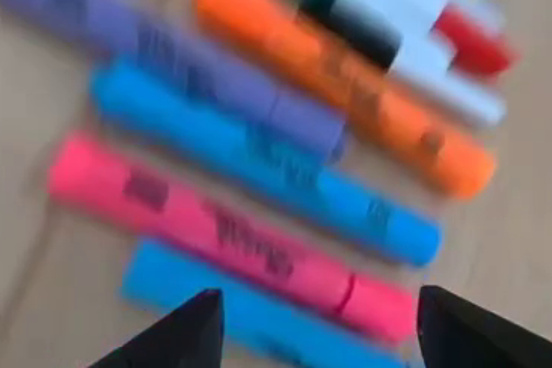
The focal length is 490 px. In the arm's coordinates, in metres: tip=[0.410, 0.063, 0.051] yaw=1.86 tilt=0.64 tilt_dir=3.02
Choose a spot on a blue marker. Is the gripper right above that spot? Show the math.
Blue marker: at (267, 328)
Going straight down, the gripper lands at: (269, 310)
Error right in the picture ~ 0.000 m
Error up in the picture ~ -0.005 m
Picture right, in the arm's axes = (cos(yaw), sin(yaw)) = (cos(1.86), sin(1.86)) = (-0.285, 0.958)
Picture up, in the arm's axes = (-sin(yaw), cos(yaw)) = (-0.958, -0.285)
Move = error right * picture right + error up * picture up = 0.000 * (-0.285, 0.958) + (-0.005) * (-0.958, -0.285) = (0.005, 0.001) m
Goal = tip + move = (0.410, 0.063) + (0.005, 0.001) = (0.415, 0.064) m
Distance to move = sqrt(0.005**2 + 0.001**2) = 0.005 m
Lined up (within 0.02 m)? 0.005 < 0.02, so yes
